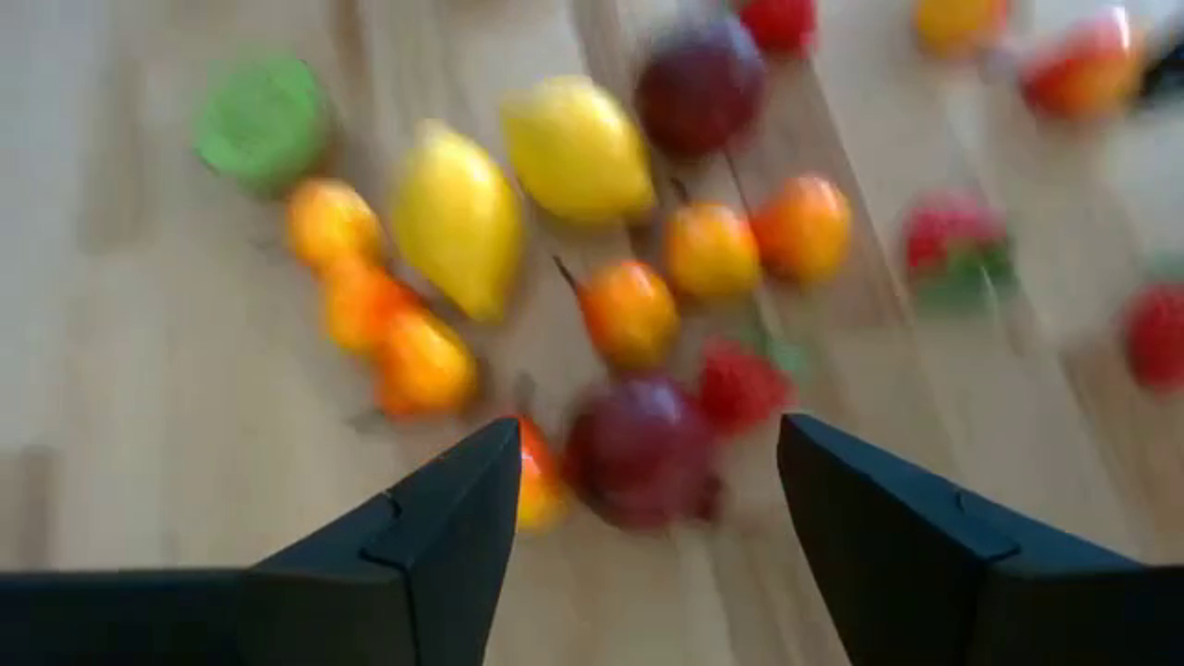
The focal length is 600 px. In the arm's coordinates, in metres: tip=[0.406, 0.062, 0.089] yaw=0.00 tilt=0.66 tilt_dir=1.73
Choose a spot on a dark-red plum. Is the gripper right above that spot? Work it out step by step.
Dark-red plum: pixel (641, 450)
Spot straight below the gripper: (670, 462)
Offset right in the image ≈ -0.008 m
Offset up in the image ≈ 0.003 m
Image right, in the arm's axes = (cos(yaw), sin(yaw)) = (cos(0.00), sin(0.00)) = (1.000, 0.000)
Image up, in the arm's axes = (-sin(yaw), cos(yaw)) = (0.000, 1.000)
Move = offset right × image right + offset up × image up = -0.008 × (1.000, 0.000) + 0.003 × (0.000, 1.000) = (-0.008, 0.003) m
Target = tip + move = (0.406, 0.062) + (-0.008, 0.003) = (0.398, 0.065) m
Length of the move = √((-0.008)² + 0.003²) = 0.009 m
Lined up (within 0.02 m)? 0.009 < 0.02, so yes
